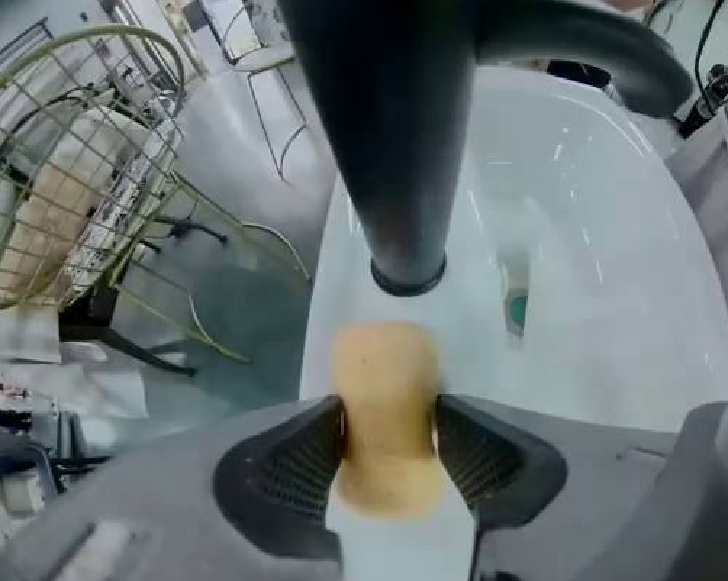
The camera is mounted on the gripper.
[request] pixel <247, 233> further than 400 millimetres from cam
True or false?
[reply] true
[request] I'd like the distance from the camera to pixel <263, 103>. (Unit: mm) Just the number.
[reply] 1306
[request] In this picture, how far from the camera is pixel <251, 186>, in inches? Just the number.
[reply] 36.4
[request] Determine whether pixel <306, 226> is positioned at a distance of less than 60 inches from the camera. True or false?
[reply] true
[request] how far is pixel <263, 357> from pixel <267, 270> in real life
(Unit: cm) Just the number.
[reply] 29.2
